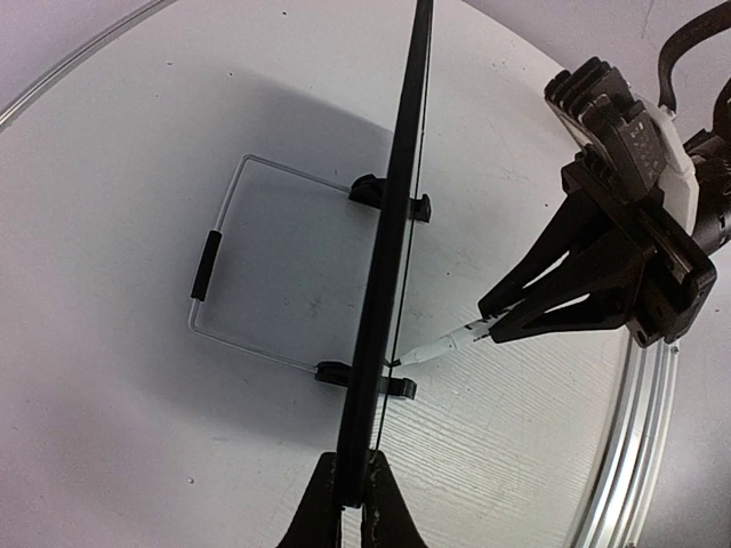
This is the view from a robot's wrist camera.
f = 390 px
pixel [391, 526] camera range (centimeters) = 6.0
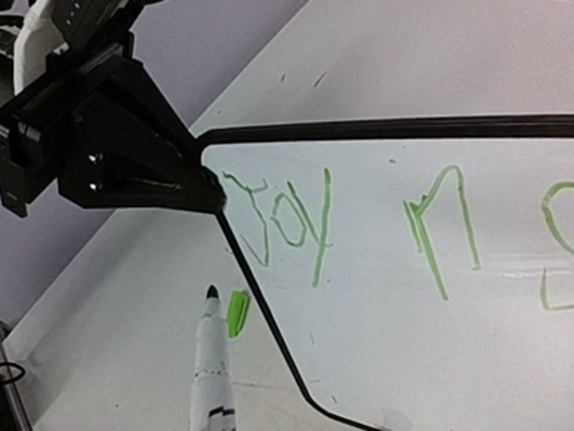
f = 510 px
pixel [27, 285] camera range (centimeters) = 62.4
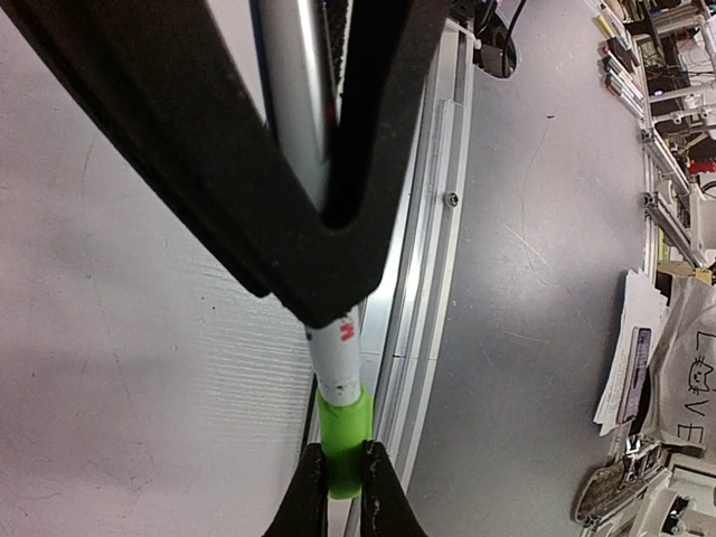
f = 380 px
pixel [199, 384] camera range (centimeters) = 21.3
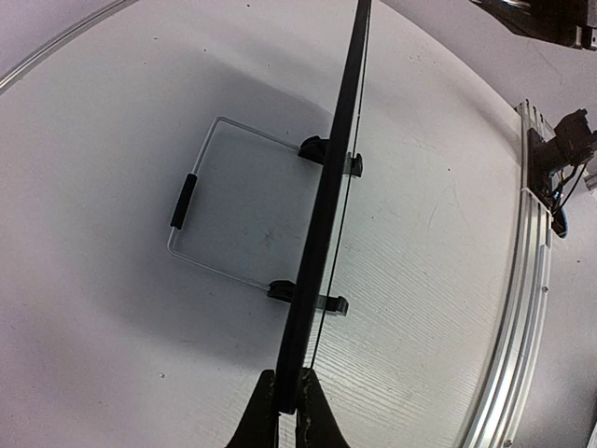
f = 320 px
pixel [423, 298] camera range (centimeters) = 32.8
